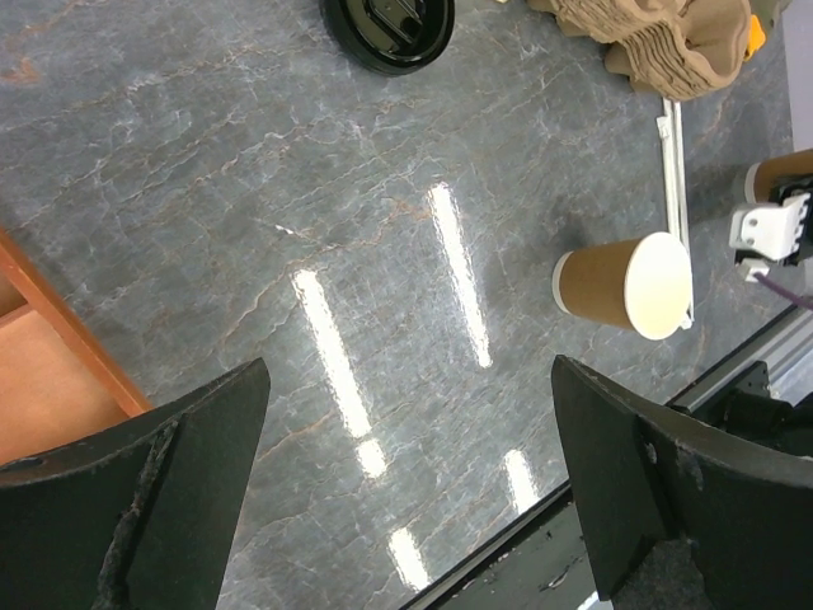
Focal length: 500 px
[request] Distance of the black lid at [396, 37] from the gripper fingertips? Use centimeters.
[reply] roughly 28.7 cm
